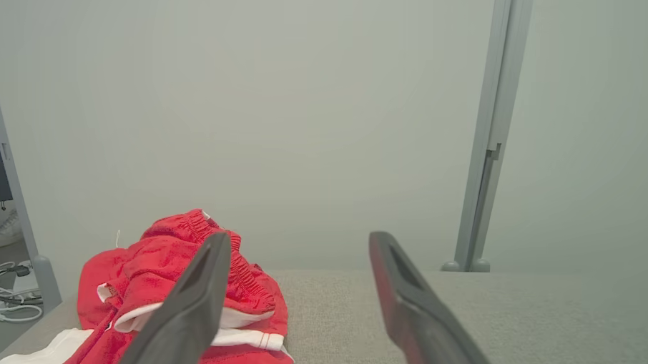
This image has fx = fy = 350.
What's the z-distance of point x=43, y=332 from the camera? 0.360 metres.
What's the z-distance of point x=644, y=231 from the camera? 0.787 metres.
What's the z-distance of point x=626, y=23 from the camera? 0.659 metres.
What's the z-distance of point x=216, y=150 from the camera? 0.703 metres.
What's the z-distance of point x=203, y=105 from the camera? 0.676 metres.
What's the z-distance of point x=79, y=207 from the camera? 0.730 metres.
